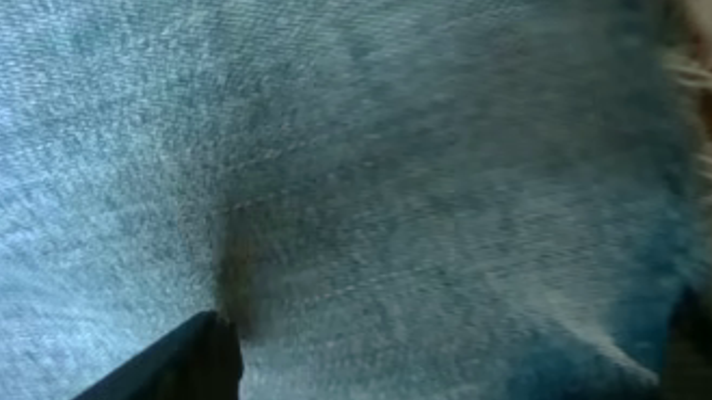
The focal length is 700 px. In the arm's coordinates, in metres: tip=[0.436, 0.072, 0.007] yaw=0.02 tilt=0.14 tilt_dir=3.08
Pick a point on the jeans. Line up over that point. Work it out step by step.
Jeans: pixel (211, 22)
Where the gripper would land: (450, 335)
Gap right in the image ≈ -0.032 m
Gap up in the image ≈ 0.043 m
Image right, in the arm's axes = (cos(yaw), sin(yaw)) = (cos(0.02), sin(0.02)) = (1.000, 0.020)
Image up, in the arm's axes = (-sin(yaw), cos(yaw)) = (-0.020, 1.000)
Move = gap right × image right + gap up × image up = -0.032 × (1.000, 0.020) + 0.043 × (-0.020, 1.000) = (-0.033, 0.042) m
Goal = tip + move = (0.436, 0.072) + (-0.033, 0.042) = (0.403, 0.114) m
Length of the move = √((-0.033)² + 0.042²) = 0.053 m
Lined up to begin with (within 0.02 m)? 0.053 ≥ 0.02, so no
